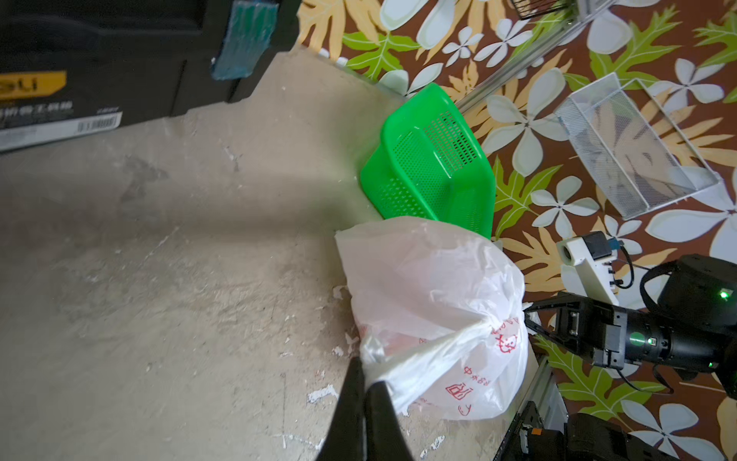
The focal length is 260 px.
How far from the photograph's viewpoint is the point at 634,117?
581 mm

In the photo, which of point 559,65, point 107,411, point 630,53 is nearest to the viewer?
point 107,411

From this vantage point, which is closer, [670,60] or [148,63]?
[148,63]

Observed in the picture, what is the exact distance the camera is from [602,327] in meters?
0.299

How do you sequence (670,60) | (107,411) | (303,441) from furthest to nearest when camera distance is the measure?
(670,60) > (303,441) > (107,411)

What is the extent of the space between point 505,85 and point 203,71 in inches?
32.47

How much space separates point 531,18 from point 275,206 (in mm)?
727

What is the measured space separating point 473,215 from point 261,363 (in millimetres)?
454

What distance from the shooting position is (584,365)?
2.169ft

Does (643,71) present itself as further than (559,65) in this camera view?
No

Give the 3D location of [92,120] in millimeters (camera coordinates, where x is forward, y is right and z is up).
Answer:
(198, -210, 76)

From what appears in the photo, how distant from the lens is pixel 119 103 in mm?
202

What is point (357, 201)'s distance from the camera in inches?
16.17

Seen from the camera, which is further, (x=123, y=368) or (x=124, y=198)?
(x=124, y=198)

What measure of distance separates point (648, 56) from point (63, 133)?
3.176 ft

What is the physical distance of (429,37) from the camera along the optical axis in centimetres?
57.0

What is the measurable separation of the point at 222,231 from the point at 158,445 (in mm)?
161

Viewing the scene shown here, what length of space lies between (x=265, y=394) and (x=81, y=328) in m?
0.143

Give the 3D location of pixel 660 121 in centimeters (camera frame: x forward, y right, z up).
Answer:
(55.5, 63.4, 21.0)

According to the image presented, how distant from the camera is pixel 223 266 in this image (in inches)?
9.85

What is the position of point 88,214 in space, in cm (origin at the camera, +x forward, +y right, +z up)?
(19.9, -21.4, 0.8)

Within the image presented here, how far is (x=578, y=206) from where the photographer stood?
65.6cm

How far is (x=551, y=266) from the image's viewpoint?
27.55 inches
